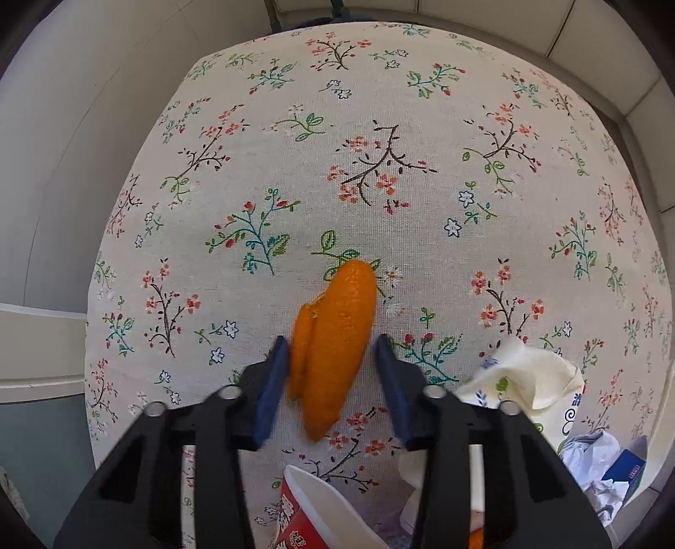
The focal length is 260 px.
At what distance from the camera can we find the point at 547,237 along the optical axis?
0.378ft

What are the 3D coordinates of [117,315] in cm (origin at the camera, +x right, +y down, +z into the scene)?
(-16.3, 2.7, 14.5)

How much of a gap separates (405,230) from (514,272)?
67mm

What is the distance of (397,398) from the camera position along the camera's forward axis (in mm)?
78

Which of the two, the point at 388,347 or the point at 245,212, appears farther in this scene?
the point at 245,212

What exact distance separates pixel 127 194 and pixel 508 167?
288mm

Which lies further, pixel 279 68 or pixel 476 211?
pixel 279 68

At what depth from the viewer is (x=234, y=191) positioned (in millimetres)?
142

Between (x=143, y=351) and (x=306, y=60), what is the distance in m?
0.244

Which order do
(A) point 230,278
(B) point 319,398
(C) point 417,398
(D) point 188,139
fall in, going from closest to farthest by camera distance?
(C) point 417,398 → (B) point 319,398 → (A) point 230,278 → (D) point 188,139

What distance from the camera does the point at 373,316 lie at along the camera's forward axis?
11.4 centimetres

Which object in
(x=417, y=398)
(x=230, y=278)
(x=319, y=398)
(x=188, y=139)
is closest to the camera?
(x=417, y=398)

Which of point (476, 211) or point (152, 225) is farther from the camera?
point (152, 225)

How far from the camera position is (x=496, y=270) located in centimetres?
11.9

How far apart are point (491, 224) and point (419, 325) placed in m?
0.068

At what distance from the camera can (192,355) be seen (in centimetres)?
13.5

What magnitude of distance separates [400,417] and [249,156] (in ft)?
0.519

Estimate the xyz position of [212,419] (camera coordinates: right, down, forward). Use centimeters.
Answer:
(-3.5, 4.1, 6.2)

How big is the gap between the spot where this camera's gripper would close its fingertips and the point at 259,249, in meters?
0.067

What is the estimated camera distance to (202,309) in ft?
0.451

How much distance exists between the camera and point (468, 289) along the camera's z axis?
121 mm

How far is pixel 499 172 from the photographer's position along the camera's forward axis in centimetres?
12.1

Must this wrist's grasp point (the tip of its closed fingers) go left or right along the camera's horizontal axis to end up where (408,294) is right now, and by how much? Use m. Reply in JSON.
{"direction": "right", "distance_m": 0.036}

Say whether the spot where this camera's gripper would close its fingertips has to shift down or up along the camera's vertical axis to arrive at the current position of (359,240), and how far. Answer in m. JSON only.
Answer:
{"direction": "up", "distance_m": 0.056}

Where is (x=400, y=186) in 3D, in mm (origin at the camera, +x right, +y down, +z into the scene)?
(35, -49, 127)

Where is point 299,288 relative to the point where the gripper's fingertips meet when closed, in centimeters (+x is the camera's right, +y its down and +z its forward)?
(-1.8, -3.2, 0.2)

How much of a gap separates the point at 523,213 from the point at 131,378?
0.922 ft
